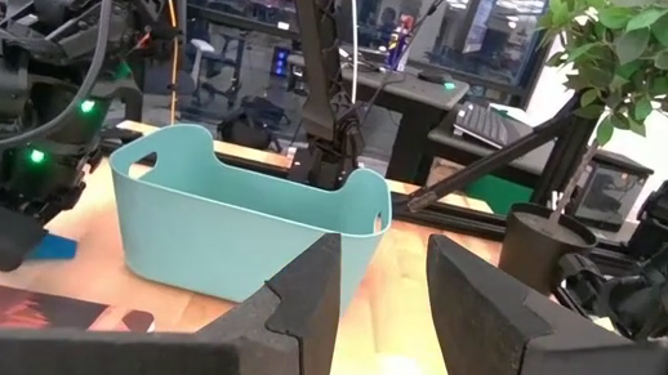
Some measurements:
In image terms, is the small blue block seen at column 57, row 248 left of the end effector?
Yes.

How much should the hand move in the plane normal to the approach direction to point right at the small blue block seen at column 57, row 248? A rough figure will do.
Left by 0.29 m, down by 0.14 m.

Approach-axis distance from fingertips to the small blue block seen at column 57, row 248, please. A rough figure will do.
0.26 m.

